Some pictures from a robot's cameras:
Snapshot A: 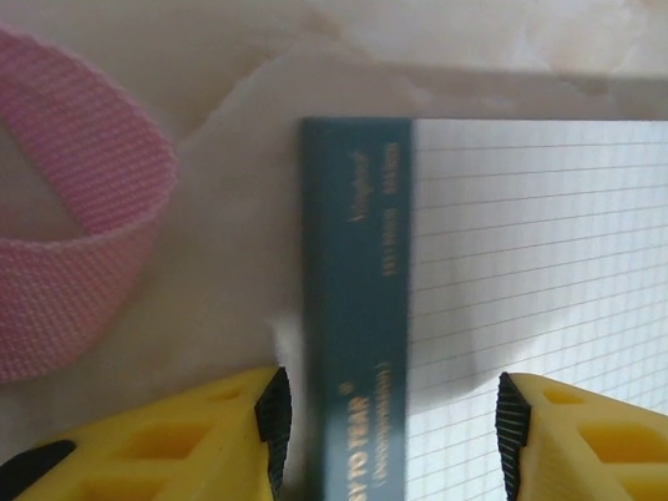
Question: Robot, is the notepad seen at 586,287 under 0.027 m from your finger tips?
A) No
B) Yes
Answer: A)

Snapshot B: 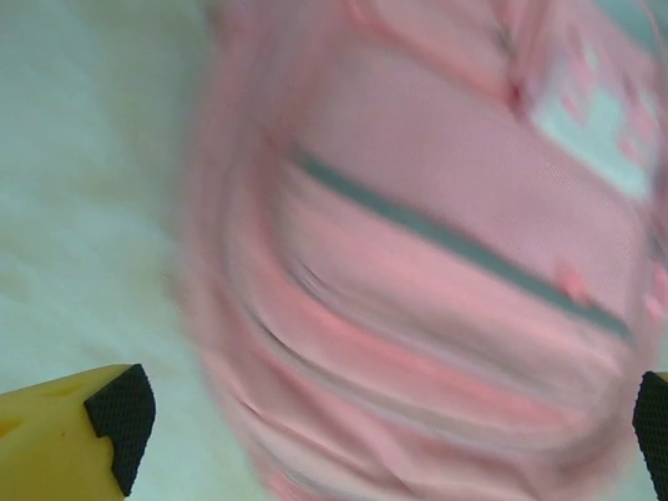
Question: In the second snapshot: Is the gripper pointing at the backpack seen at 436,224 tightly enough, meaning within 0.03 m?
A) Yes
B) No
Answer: B)

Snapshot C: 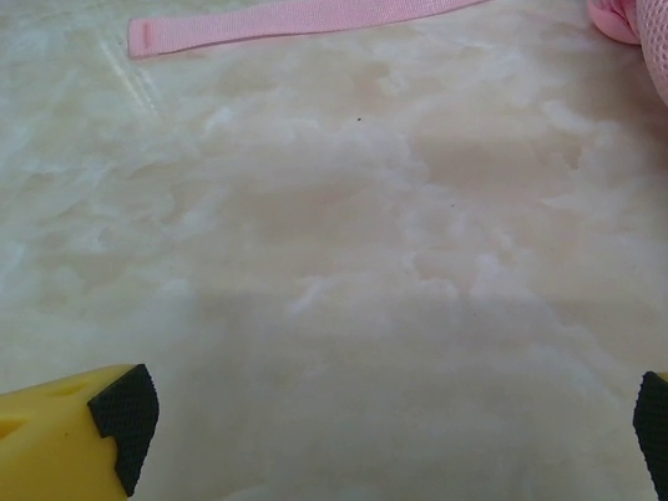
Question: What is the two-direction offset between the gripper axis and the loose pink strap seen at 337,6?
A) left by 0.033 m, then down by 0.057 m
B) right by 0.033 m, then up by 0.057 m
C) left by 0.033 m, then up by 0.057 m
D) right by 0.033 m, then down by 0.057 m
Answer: C)

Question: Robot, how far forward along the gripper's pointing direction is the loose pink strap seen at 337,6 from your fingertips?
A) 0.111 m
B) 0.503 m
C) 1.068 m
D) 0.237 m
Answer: D)

